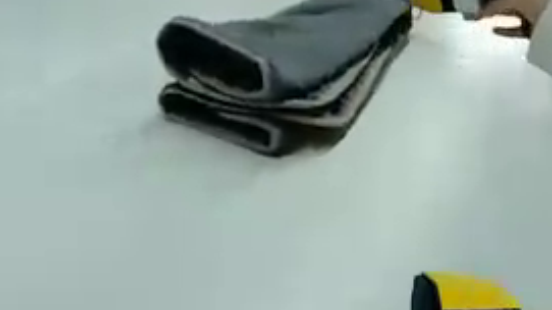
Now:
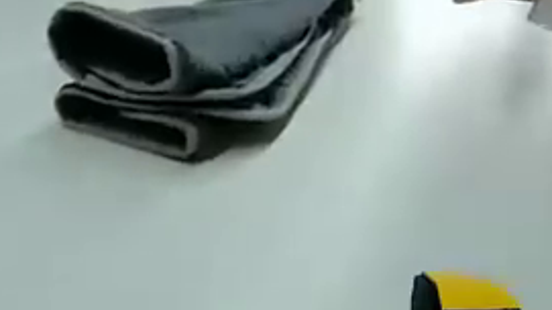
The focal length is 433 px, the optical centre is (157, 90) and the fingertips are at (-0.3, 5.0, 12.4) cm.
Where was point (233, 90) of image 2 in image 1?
[309, 101]
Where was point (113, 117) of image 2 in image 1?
[209, 115]
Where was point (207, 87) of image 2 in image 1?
[289, 97]
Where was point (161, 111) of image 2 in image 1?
[251, 113]
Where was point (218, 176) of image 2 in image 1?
[294, 173]
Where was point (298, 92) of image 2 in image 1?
[360, 102]
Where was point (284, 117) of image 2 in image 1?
[348, 123]
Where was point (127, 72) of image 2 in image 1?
[224, 79]
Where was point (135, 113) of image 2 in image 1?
[229, 113]
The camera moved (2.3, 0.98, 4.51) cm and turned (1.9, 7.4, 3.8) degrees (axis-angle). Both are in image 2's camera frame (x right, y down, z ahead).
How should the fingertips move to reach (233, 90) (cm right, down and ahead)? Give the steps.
Same point in image 1: (309, 101)
Lens distortion: too large to triangulate
Depth by eye ≈ 22.4 cm
Right of the camera = (x - centre x) × depth / focal length = (233 - 157) × 22.4 / 433 = 3.9 cm
Down from the camera = (y - centre y) × depth / focal length = (90 - 90) × 22.4 / 433 = 0.0 cm
Offset = (right, down, depth) - fingertips = (3.9, 0.0, 22.4) - (-0.3, 5.0, 12.4) = (4.2, -5.0, 10.0) cm
Between the fingers? no
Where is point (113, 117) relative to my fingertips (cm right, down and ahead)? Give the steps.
Same point in image 1: (209, 115)
Lens distortion: small
With the camera's turn undone = (209, 115) rotated by (-1.9, -7.4, -3.8) degrees = (155, 128)
Disparity in x = 155 - 113 = 42 px
Pixels from centre = 155 - 157 = -2 px
Depth = (focal length × move right - pixels from centre × move ahead) / disparity = (433 × 2.3 - (-2) × 4.51) / 42 = (995.9 - (-9.02)) / 42 = 1004.92 / 42 = 23.9 cm
Right of the camera = (x - centre x) × depth / focal length = (113 - 157) × 23.9 / 433 = -2.4 cm
Down from the camera = (y - centre y) × depth / focal length = (117 - 90) × 23.9 / 433 = 1.5 cm
Offset = (right, down, depth) - fingertips = (-2.4, 1.5, 23.9) - (-0.3, 5.0, 12.4) = (-2.1, -3.5, 11.5) cm
Between the fingers? no
